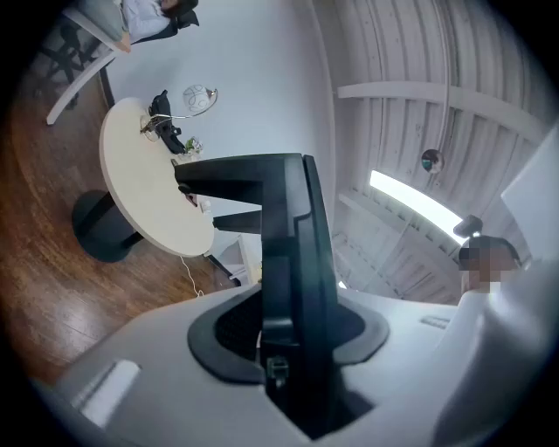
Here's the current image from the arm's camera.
shallower of point (384, 120) and point (346, 135)	Point (384, 120)
farther from viewpoint point (172, 189) vs point (370, 143)	Point (370, 143)
direct distance point (346, 135)–point (320, 161)	2 feet
closer to camera (point (267, 147) vs point (320, 161))	Point (267, 147)
measured distance point (403, 220) to point (384, 120)	5 feet
camera depth of point (403, 220)	5 feet
